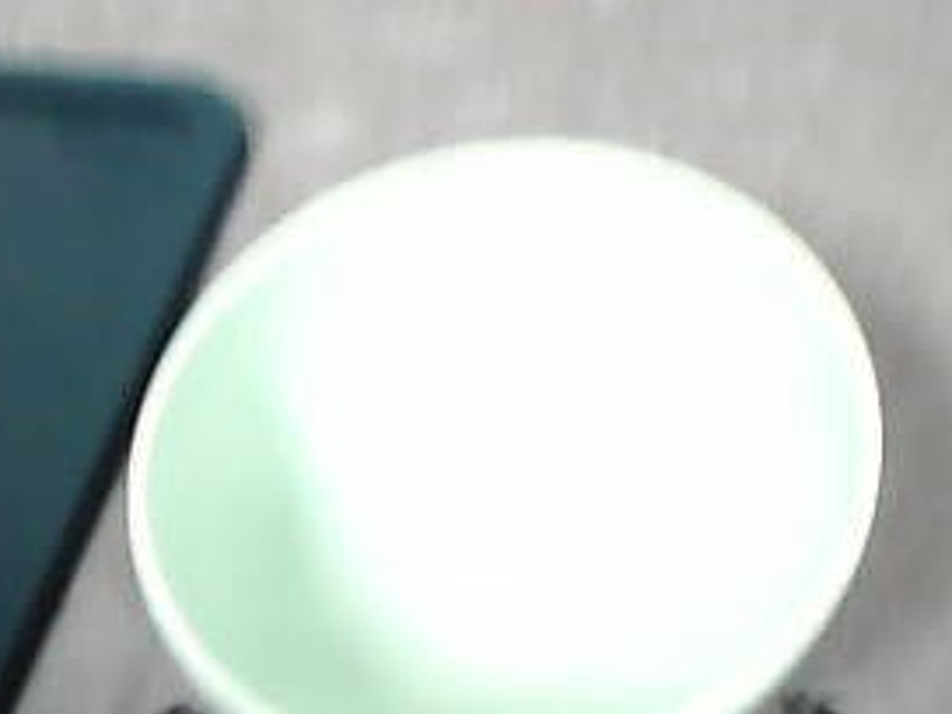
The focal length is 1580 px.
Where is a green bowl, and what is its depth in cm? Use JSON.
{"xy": [512, 470], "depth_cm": 34.7}
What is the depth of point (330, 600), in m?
0.327
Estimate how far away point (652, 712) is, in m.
0.291
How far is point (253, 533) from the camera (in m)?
0.317
